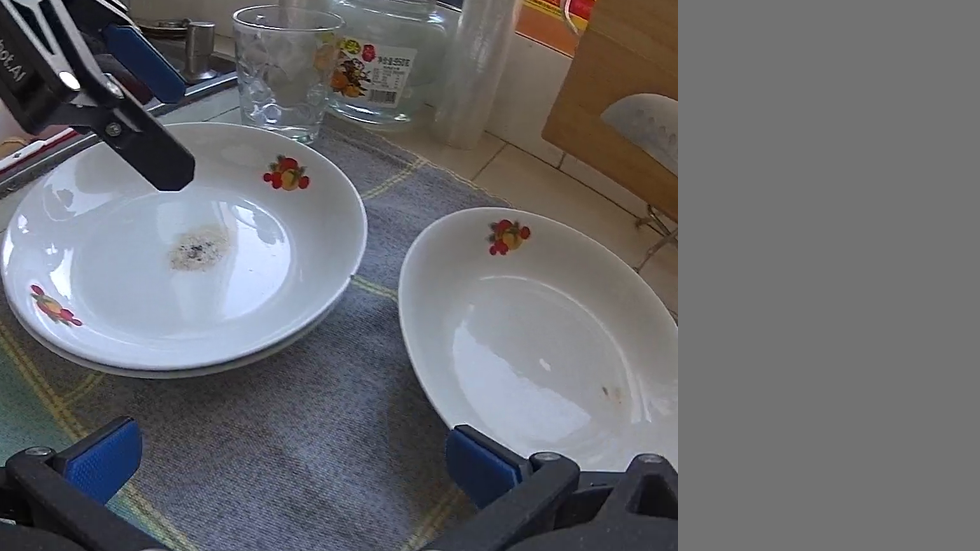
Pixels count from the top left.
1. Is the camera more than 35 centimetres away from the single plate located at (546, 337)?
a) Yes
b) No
b) No
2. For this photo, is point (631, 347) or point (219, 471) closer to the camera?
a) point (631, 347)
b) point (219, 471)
b) point (219, 471)
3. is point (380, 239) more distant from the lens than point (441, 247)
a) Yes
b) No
a) Yes
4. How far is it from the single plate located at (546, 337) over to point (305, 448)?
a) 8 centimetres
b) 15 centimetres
b) 15 centimetres
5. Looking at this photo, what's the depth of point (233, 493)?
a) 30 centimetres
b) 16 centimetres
b) 16 centimetres
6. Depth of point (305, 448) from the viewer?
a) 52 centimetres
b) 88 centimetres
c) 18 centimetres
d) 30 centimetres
c) 18 centimetres
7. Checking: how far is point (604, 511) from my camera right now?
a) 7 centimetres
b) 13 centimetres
a) 7 centimetres
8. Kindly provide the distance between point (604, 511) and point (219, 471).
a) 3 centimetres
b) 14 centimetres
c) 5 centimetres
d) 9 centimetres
b) 14 centimetres
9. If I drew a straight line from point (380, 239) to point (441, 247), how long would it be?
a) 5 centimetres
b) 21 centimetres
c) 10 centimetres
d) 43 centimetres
a) 5 centimetres
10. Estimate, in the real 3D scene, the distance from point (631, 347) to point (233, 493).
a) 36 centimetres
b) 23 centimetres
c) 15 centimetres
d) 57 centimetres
b) 23 centimetres
